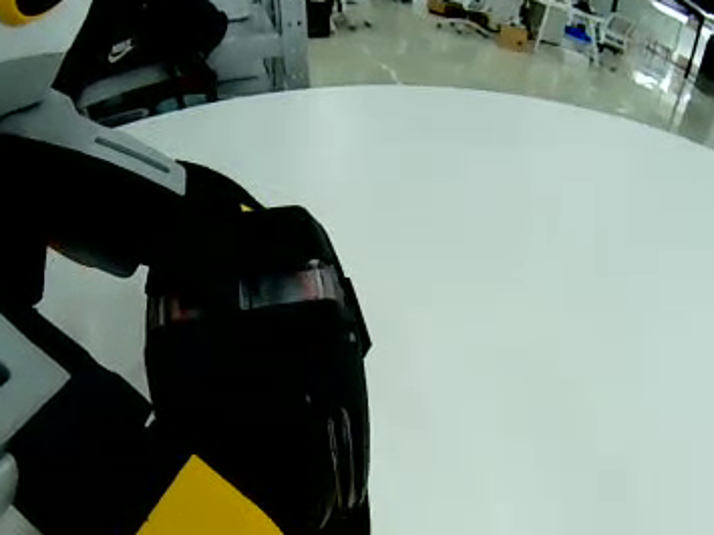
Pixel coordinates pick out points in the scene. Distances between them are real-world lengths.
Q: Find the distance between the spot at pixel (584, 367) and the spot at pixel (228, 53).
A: 0.98 m
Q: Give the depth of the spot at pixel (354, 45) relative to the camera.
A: 3.14 m
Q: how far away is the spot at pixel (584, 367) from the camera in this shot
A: 0.17 m
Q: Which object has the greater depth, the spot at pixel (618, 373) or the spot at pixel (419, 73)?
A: The spot at pixel (419, 73)
